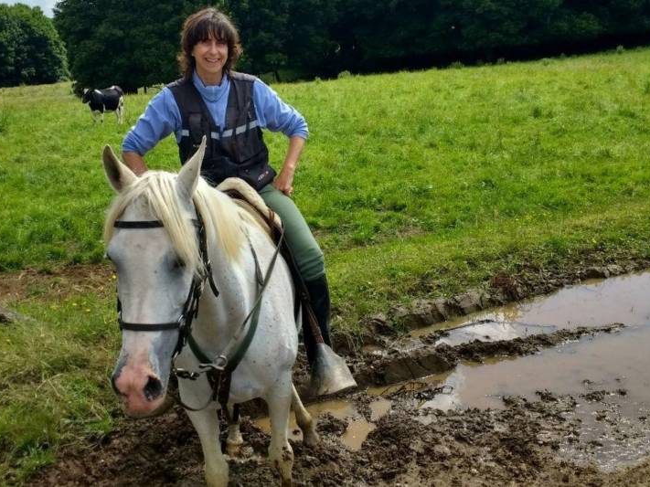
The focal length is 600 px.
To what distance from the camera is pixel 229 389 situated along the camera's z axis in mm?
3018

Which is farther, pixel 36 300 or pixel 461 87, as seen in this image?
pixel 461 87

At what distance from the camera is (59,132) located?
1562 centimetres

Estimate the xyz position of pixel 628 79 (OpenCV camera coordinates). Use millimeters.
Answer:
(9372, -5086, 18896)

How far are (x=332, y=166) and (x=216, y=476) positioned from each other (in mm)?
9534

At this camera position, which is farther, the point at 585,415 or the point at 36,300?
the point at 36,300

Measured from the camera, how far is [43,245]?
896cm

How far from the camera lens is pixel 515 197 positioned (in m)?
10.3

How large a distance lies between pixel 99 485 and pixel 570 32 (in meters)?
41.9

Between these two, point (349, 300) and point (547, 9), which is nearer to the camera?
point (349, 300)

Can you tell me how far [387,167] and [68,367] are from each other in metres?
8.43

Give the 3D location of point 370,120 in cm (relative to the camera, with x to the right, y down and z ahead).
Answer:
(117, -317, 1548)

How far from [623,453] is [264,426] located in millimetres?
2670

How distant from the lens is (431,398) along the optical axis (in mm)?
5187

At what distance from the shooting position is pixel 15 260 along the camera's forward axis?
8575 millimetres

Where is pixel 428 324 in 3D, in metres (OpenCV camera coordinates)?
(1.07, 0.85, 6.29)

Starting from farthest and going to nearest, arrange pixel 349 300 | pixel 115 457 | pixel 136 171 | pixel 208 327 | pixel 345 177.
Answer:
pixel 345 177 > pixel 349 300 > pixel 115 457 > pixel 136 171 > pixel 208 327

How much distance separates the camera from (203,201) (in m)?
2.53

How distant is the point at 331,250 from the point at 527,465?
499 cm

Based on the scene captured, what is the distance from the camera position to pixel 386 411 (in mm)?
5011

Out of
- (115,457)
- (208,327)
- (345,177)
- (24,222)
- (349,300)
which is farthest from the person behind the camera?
(345,177)

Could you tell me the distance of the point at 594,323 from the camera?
630 centimetres

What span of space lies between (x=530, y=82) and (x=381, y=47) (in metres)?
26.5
